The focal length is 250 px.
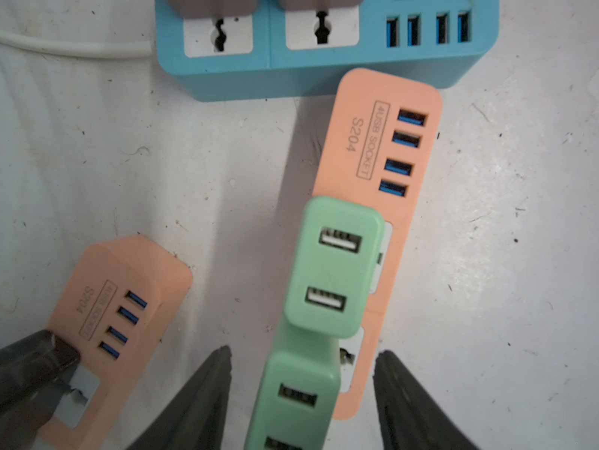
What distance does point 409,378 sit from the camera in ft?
0.258

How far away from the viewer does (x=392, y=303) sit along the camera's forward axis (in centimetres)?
15.3

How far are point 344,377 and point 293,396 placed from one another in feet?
0.182

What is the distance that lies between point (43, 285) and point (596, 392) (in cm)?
35.3

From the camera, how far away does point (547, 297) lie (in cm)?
14.3

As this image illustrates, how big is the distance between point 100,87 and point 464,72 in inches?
8.29

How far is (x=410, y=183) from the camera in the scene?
117mm

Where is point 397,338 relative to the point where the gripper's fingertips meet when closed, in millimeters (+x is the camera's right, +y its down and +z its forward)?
(57, 16, 58)

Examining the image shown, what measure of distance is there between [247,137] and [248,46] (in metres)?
0.046

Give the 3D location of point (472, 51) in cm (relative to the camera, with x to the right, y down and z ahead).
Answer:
(7.7, -7.3, 10.9)

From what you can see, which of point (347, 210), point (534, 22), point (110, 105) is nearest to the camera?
point (347, 210)

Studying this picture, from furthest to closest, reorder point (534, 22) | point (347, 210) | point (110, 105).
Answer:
point (110, 105) > point (534, 22) > point (347, 210)

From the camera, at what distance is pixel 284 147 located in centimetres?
15.2

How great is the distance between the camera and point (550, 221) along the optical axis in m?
0.140

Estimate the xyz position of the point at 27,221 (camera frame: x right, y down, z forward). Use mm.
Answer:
(-180, -3, 172)

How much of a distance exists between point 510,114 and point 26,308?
0.326 meters

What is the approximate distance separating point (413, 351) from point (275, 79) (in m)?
0.166

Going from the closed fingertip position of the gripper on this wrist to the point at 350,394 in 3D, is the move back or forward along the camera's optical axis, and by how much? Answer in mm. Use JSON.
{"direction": "forward", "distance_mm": 33}

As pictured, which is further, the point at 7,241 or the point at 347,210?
the point at 7,241

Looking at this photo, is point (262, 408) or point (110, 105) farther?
point (110, 105)

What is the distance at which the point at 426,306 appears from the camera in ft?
0.494

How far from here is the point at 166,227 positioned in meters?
0.163

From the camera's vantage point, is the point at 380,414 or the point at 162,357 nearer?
the point at 380,414

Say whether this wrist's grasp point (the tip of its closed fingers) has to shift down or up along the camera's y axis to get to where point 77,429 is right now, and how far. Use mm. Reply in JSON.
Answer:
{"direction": "down", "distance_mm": 58}

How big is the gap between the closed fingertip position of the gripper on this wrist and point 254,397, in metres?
0.096

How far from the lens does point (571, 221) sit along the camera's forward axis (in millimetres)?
139

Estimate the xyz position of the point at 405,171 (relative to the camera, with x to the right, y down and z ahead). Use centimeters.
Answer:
(5.1, -2.4, 12.0)
